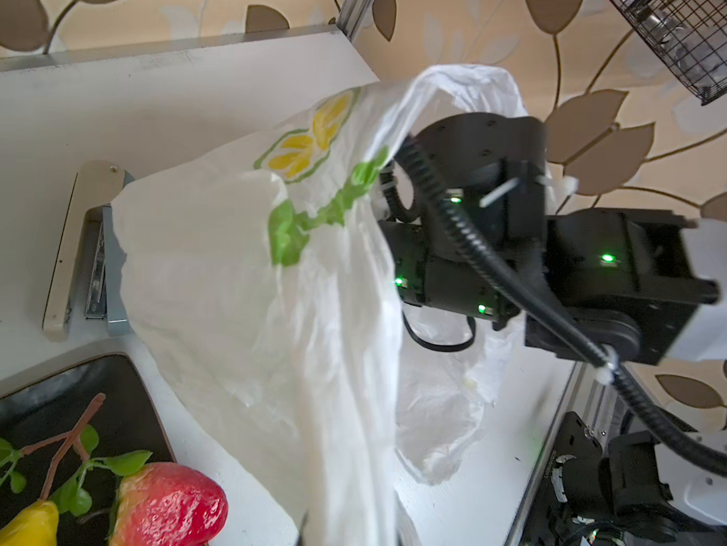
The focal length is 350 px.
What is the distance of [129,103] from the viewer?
0.395 m

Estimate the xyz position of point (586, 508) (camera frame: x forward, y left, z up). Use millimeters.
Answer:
(434, -263, -260)

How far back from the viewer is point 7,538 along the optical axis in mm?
201

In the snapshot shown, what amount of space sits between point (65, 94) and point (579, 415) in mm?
779

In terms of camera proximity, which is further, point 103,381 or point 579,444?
point 579,444

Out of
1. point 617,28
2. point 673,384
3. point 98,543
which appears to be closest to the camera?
point 98,543

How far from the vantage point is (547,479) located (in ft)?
1.522

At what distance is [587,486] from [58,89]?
731 millimetres

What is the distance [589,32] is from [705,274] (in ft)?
1.563

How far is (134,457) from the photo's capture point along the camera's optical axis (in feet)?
0.820

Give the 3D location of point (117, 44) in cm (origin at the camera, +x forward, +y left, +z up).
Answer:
(43.1, 31.7, 27.4)

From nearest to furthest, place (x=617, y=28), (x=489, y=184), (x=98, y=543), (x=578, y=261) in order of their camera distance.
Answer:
(x=489, y=184) < (x=578, y=261) < (x=98, y=543) < (x=617, y=28)

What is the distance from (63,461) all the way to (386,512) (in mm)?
295

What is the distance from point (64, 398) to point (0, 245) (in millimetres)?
141

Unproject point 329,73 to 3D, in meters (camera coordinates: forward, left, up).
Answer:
(0.598, 0.060, 0.324)

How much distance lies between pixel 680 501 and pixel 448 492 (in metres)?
0.206

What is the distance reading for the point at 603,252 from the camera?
7.78 inches

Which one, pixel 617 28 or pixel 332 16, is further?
pixel 332 16

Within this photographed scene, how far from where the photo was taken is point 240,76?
0.495 m

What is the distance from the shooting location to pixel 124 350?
0.301 metres

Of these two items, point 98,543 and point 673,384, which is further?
point 673,384

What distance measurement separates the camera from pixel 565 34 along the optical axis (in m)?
0.517

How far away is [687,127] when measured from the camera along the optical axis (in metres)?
0.484
